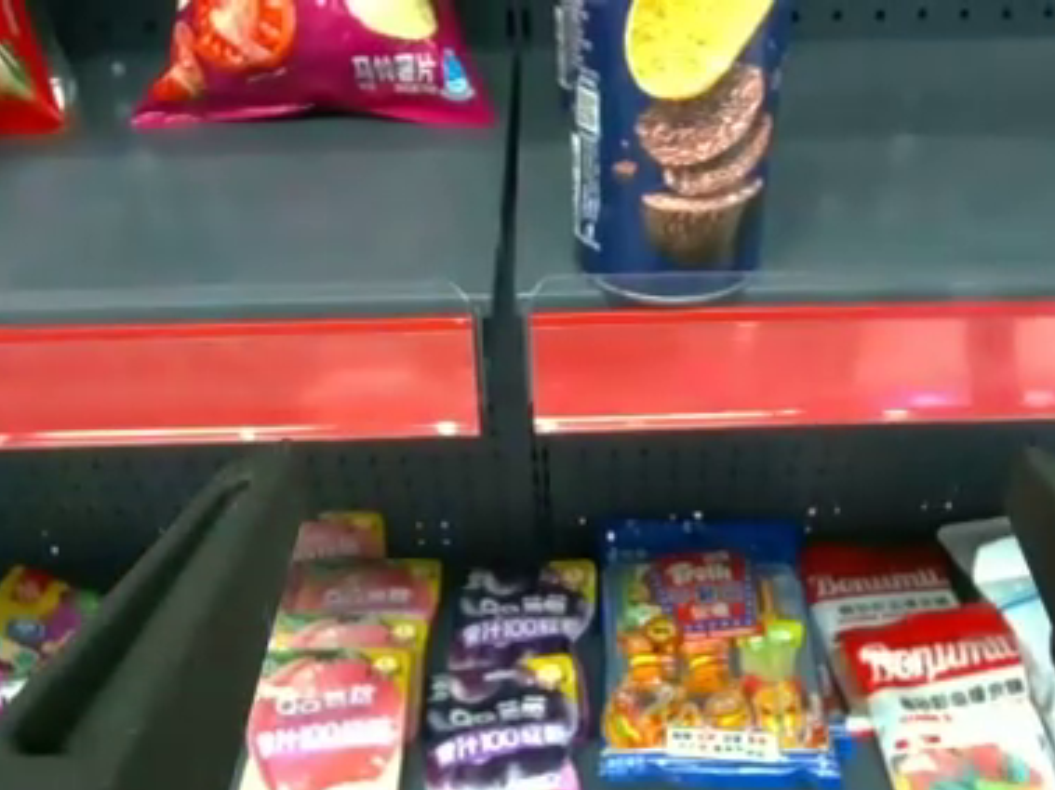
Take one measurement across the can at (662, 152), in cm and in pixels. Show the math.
Physical size: about 6.0 cm
Edges: (573, 152), (768, 152)
Size in pixels = 768 - 573 = 195 px
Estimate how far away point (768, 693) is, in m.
0.641
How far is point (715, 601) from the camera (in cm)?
69.6
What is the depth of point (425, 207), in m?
0.358
